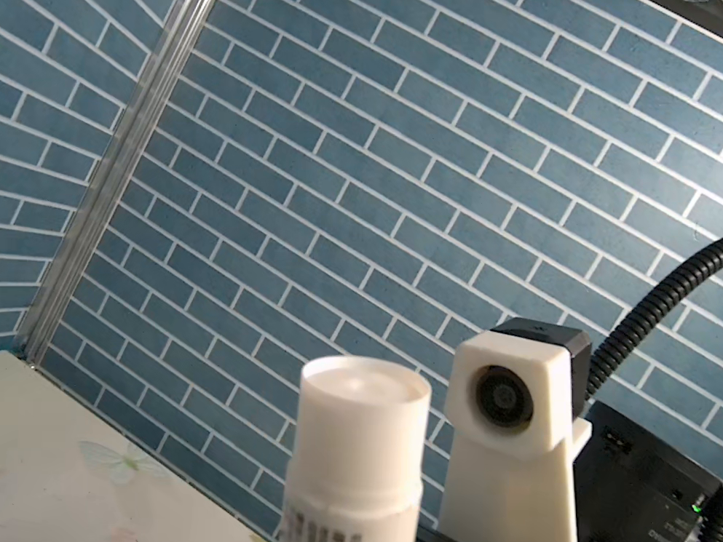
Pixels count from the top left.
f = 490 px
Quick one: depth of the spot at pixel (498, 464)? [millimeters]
About 163 mm from the camera.
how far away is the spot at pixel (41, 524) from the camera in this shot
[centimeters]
Close to 46.8 cm.
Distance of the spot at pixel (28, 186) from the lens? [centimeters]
Its depth is about 62.8 cm.
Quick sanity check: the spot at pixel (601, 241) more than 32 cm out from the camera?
yes
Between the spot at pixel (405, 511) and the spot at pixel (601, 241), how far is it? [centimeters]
roughly 65.8 cm
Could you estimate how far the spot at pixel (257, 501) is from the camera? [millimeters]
It's about 708 mm away.
